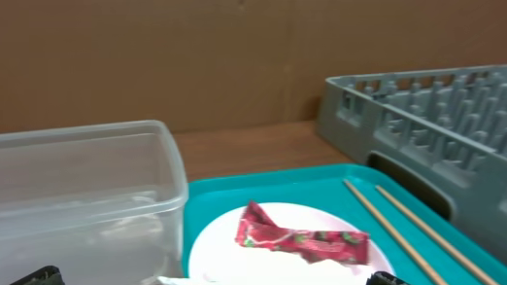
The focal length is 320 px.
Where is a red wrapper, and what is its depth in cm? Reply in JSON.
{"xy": [339, 245], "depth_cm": 28.9}
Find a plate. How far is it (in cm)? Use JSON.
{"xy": [296, 216], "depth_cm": 36.3}
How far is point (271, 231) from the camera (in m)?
0.33
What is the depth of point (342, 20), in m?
0.59
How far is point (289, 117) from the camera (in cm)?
67.0
